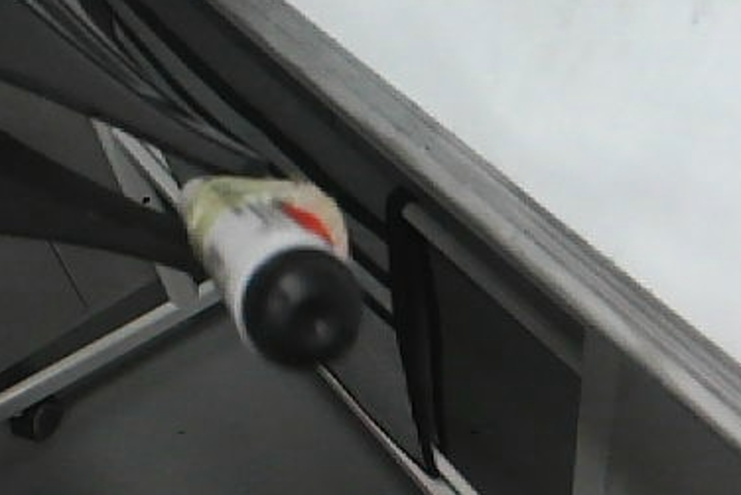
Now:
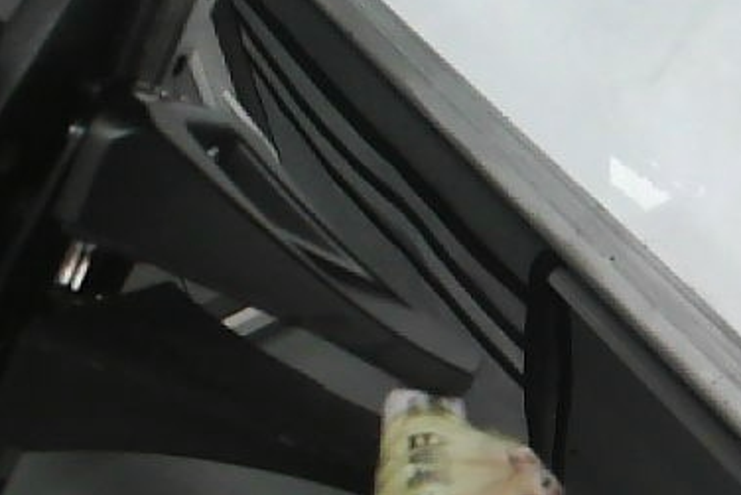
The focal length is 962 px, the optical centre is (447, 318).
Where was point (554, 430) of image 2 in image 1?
[429, 368]
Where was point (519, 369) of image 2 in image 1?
[389, 310]
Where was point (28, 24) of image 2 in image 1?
out of view
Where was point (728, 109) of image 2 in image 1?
[511, 7]
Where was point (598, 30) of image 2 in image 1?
out of view
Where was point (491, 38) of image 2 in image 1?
out of view
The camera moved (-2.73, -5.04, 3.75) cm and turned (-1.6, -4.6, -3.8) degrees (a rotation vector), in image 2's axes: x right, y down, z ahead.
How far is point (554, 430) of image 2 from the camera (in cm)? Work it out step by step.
Same point in image 1: (429, 368)
Lens distortion: small
Without the rotation = (429, 368) rotated by (1.6, 4.6, 3.8) degrees = (504, 342)
Parallax in y = 342 - 430 = -88 px
Pixels from centre = 342 - 318 = 24 px
Depth = (focal length * move down - pixels from centre * move ahead) / parallax = (962 * (-5.04) - 24 * 3.75) / (-88) = (-4848.48 - 90) / (-88) = -4938.48 / (-88) = 56.1 cm
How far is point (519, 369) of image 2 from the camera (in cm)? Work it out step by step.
Same point in image 1: (389, 310)
Lens distortion: small
Without the rotation = (389, 310) rotated by (1.6, 4.6, 3.8) degrees = (468, 282)
Parallax in y = 282 - 369 = -87 px
Pixels from centre = 282 - 318 = -36 px
Depth = (focal length * move down - pixels from centre * move ahead) / parallax = (962 * (-5.04) - (-36) * 3.75) / (-87) = (-4848.48 - (-135)) / (-87) = -4713.48 / (-87) = 54.2 cm
